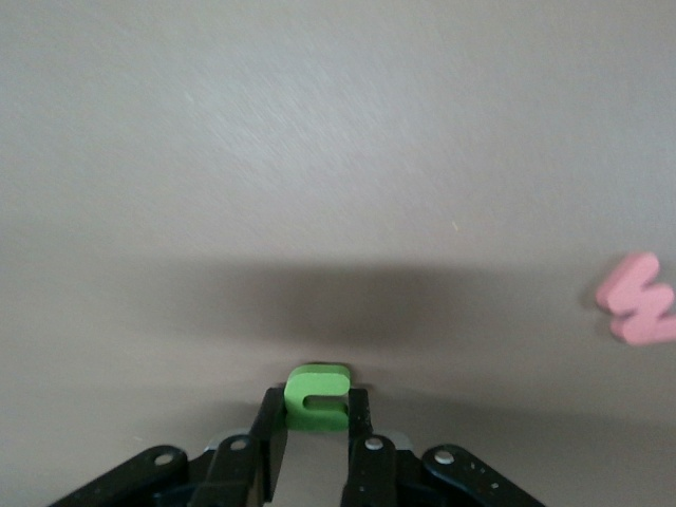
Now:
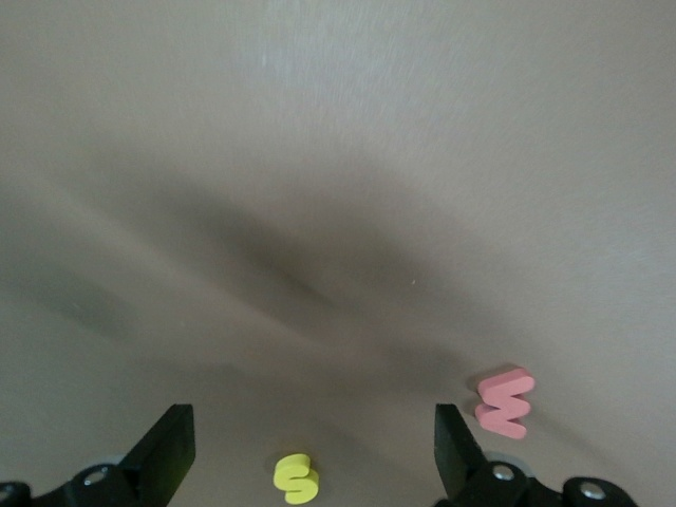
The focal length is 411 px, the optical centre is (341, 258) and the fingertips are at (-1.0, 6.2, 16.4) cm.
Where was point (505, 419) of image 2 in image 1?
[653, 319]
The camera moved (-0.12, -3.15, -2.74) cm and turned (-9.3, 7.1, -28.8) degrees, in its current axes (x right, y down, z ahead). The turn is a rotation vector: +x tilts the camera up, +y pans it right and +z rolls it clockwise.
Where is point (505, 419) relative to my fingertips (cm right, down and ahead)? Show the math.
In image 1: (653, 319)
Lens distortion: small
With the camera's turn undone = (653, 319) rotated by (9.3, -7.1, 28.8) degrees = (528, 368)
Parallax in y = 368 - 419 = -51 px
Pixels from centre = 368 - 258 = 110 px
Depth = (focal length * move down - pixels from centre * move ahead) / parallax = (411 * (-3.15) - 110 * (-2.74)) / (-51) = (-1294.65 - (-301.4)) / (-51) = -993.25 / (-51) = 19.5 cm
Right of the camera = (x - centre x) * depth / focal length = (505 - 341) * 19.5 / 411 = 7.8 cm
Down from the camera = (y - centre y) * depth / focal length = (419 - 258) * 19.5 / 411 = 7.6 cm
Offset = (right, down, depth) - fingertips = (7.8, 7.6, 19.5) - (-1.0, 6.2, 16.4) = (8.8, 1.4, 3.1) cm
Is that point where the fingertips would close? no
